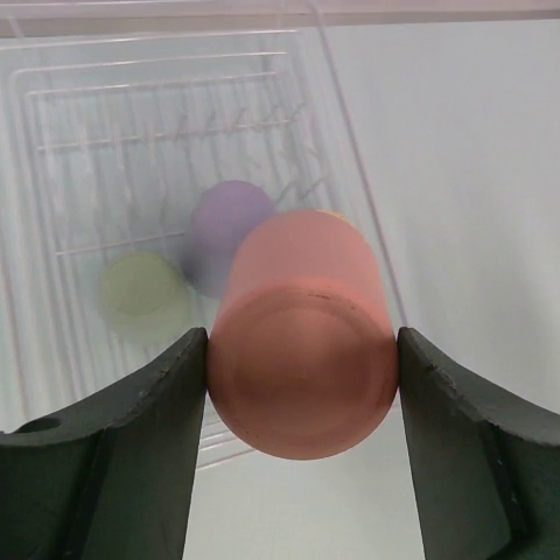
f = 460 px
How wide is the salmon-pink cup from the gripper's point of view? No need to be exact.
about 5 centimeters

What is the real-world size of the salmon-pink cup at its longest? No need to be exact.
about 9 centimeters

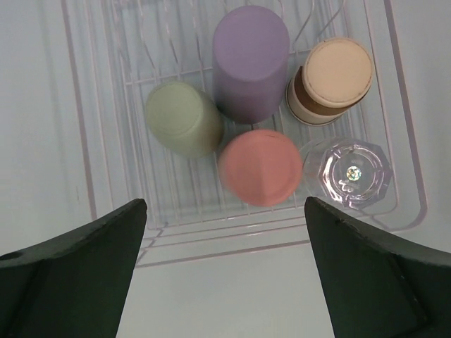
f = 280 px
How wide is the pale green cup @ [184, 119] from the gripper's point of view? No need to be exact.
about 6 centimeters

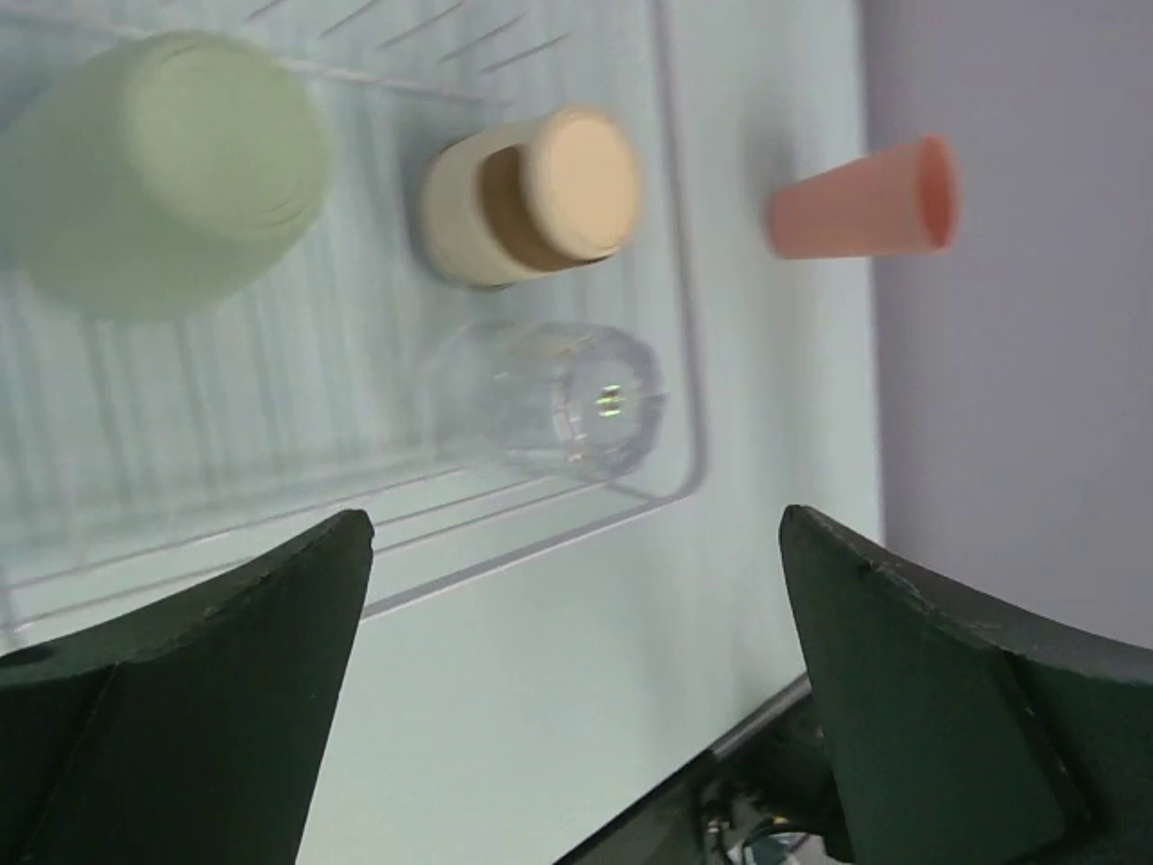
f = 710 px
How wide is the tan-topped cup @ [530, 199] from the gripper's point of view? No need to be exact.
about 6 centimeters

